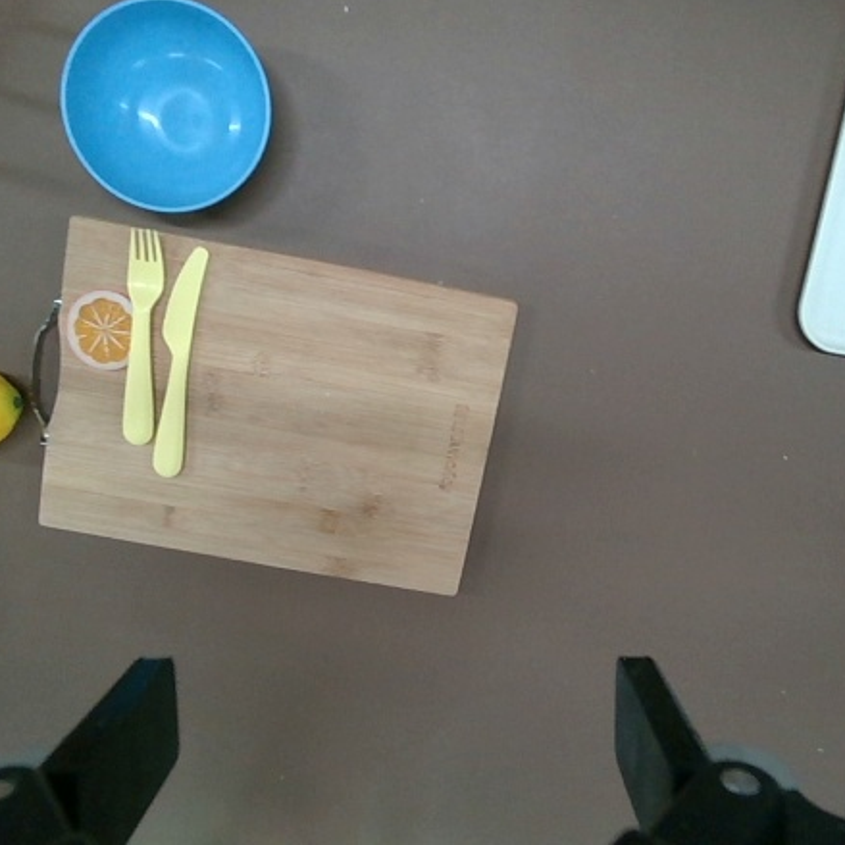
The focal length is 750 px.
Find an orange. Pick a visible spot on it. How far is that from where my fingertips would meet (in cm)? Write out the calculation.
Where the fingertips would meet: pixel (398, 673), depth ≈ 16.4 cm
Orange: pixel (99, 320), depth ≈ 54.2 cm
Ahead = object depth - fingertip depth = 54.2 - 16.4 = 37.8 cm
Right of the fingertips ≈ -24.2 cm
Down from the fingertips ≈ -11.4 cm
Distance = sqrt(ahead^2 + right^2 + down^2) = sqrt(37.8^2 + (-24.2)^2 + (-11.4)^2) = 46.3 cm
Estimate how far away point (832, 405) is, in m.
0.59
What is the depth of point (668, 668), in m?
0.63
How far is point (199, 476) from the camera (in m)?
0.57
